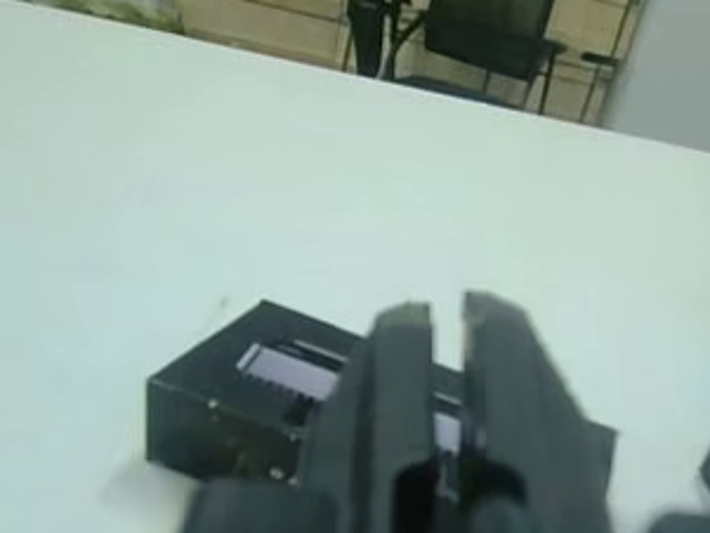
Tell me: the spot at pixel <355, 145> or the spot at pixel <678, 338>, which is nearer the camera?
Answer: the spot at pixel <678, 338>
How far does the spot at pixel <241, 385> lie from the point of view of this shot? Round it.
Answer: 18 centimetres
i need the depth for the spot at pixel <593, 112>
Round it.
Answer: 279 centimetres
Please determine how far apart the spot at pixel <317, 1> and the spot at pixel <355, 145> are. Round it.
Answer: 233 centimetres
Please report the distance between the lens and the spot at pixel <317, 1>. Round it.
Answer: 265 centimetres
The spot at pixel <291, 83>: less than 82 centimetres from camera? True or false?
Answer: true
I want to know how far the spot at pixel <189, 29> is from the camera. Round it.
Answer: 270 centimetres
